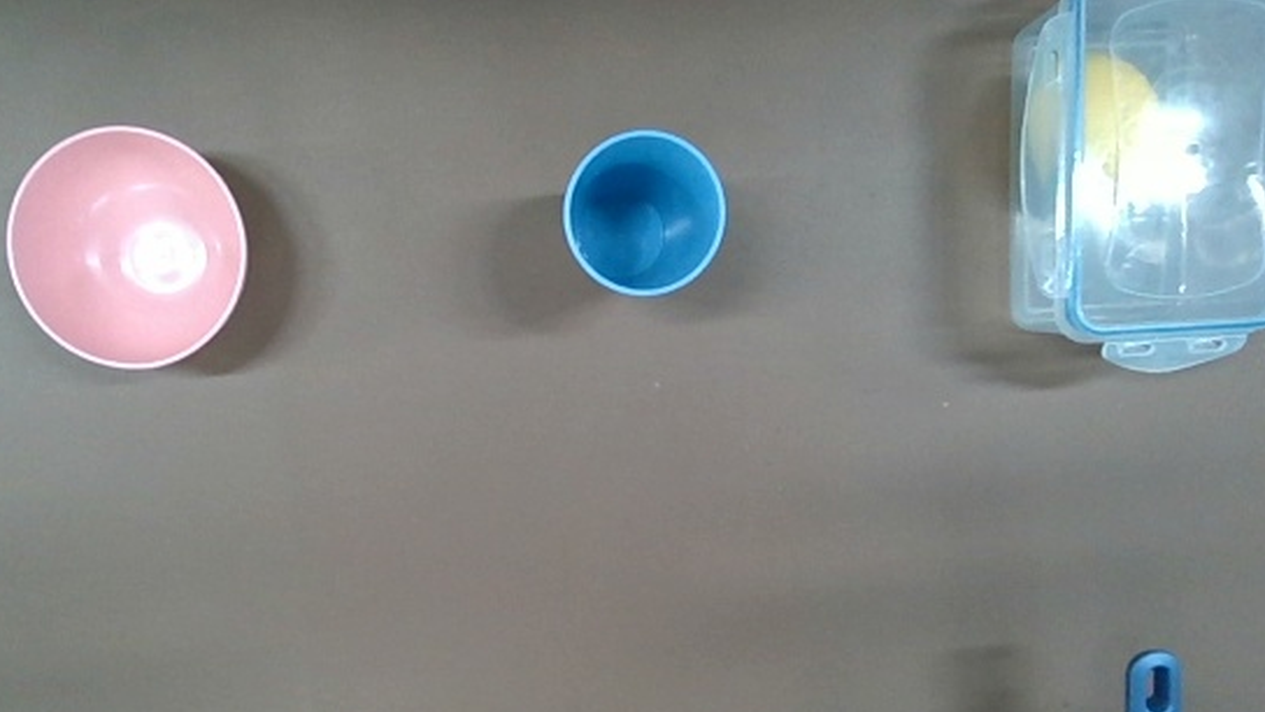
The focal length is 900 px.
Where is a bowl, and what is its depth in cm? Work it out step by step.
Position in the image: (124, 224)
Endpoints: (126, 126), (126, 368)
Span in pixels = 368 − 126 = 242 px
Physical span ≈ 13.8 cm
Depth = focal length × physical span / span in pixels = 900 × 13.8 / 242 = 51.3 cm
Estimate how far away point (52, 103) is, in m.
0.551
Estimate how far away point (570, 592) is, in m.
0.596
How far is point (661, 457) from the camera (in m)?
0.586
